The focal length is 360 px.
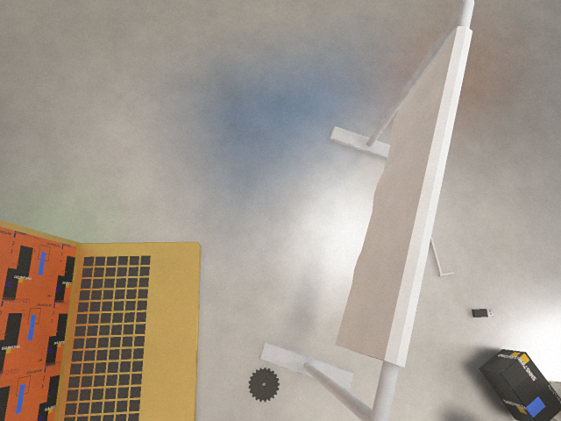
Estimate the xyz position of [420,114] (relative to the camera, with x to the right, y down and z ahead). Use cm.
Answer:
(15.9, -10.9, 40.6)

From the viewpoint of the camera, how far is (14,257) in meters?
0.491

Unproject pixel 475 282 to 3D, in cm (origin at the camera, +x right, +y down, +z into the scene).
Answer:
(37.0, 13.7, 67.9)

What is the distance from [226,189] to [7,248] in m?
0.348

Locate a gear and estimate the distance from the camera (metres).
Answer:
[266,389], 0.588 metres

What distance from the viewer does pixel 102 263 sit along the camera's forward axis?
24.30 inches

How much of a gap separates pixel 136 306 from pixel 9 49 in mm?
599

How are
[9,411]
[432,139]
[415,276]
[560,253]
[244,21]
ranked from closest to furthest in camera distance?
1. [415,276]
2. [432,139]
3. [9,411]
4. [560,253]
5. [244,21]

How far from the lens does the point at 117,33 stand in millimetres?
769

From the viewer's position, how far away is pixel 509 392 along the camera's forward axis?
584 mm

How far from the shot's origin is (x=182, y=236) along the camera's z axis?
656mm

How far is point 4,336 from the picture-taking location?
1.536 feet

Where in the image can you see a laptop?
(97, 329)

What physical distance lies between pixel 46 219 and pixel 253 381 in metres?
0.464

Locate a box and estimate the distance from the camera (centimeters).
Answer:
(521,386), 57.5 centimeters

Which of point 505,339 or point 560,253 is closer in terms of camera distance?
point 505,339

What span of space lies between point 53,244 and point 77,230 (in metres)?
0.082

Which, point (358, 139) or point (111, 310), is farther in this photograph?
point (358, 139)

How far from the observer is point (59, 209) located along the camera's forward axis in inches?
25.60

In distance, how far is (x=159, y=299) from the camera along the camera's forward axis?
0.609m
